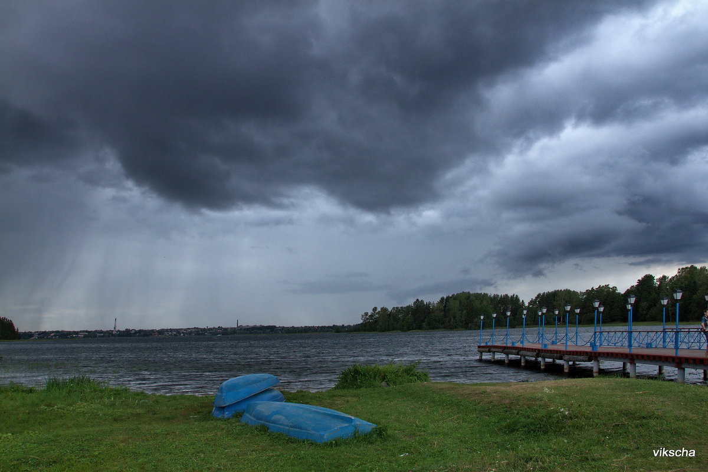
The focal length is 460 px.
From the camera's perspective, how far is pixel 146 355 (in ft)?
258

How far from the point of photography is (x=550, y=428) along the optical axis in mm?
9305

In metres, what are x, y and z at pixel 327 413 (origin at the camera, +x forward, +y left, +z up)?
(10.73, 0.61, -4.12)

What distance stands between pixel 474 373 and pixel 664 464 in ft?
102

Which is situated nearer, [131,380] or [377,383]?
[377,383]

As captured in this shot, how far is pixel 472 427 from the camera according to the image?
34.6 ft

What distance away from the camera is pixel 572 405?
10328 mm

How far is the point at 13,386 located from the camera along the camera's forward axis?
20391mm

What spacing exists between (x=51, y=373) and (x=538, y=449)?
38.5 m

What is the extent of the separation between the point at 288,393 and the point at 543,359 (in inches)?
1168

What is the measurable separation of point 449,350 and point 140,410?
6003 centimetres

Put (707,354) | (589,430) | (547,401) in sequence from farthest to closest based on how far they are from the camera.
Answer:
(707,354)
(547,401)
(589,430)

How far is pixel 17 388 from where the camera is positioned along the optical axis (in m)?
19.9

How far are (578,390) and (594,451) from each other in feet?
17.7

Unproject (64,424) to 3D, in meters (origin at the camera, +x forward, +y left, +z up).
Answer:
(13.41, 8.37, -5.45)

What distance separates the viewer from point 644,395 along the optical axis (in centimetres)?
1153

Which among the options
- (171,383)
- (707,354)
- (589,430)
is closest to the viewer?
(589,430)

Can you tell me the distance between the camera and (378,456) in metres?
8.55

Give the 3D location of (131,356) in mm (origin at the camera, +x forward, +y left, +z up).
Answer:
(75625, 36258, -19694)

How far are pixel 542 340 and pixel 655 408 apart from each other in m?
36.3

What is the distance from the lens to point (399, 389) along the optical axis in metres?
17.1

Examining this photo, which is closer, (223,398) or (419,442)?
(419,442)

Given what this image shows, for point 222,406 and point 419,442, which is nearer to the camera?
point 419,442
